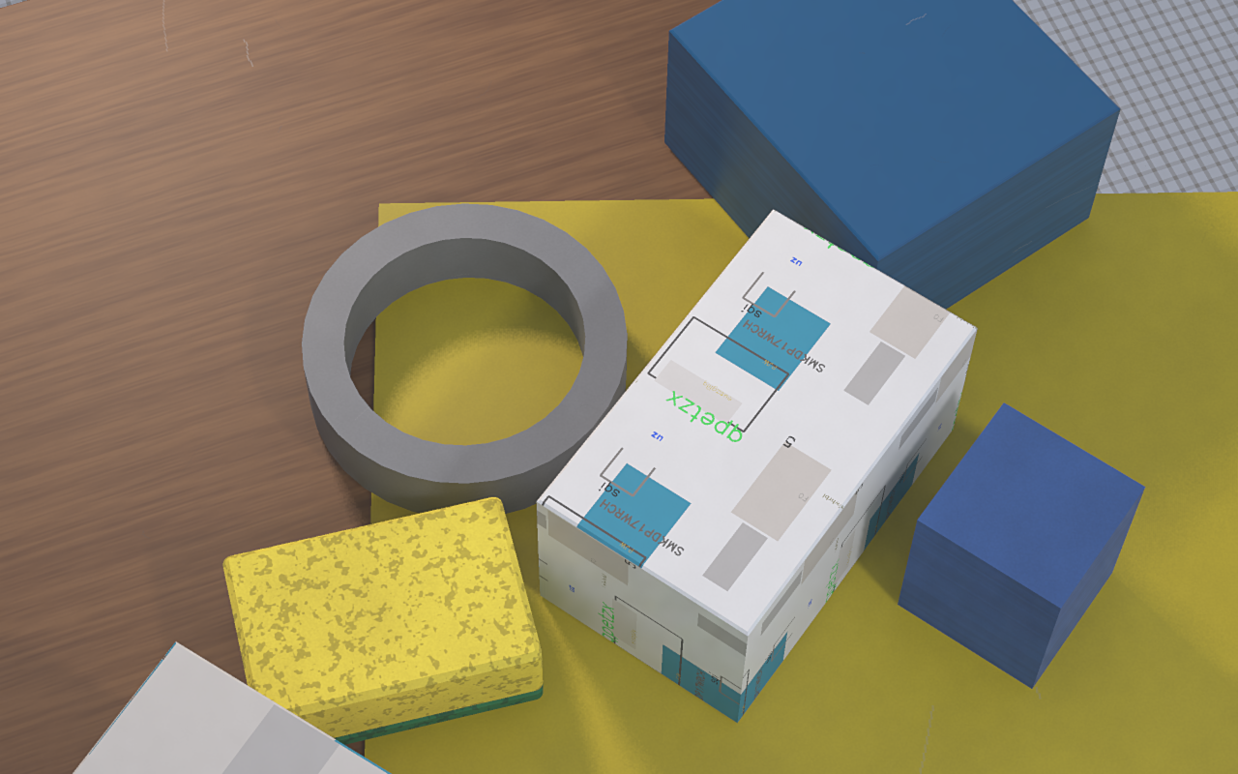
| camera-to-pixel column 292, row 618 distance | 31.1 inches |
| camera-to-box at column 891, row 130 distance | 33.0 inches |
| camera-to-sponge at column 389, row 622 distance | 31.0 inches |
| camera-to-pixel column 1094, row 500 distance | 30.8 inches |
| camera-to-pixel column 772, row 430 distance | 30.9 inches |
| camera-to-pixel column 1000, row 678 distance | 32.1 inches |
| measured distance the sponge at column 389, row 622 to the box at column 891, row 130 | 8.6 inches |
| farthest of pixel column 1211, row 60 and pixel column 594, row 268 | pixel column 1211, row 60 |
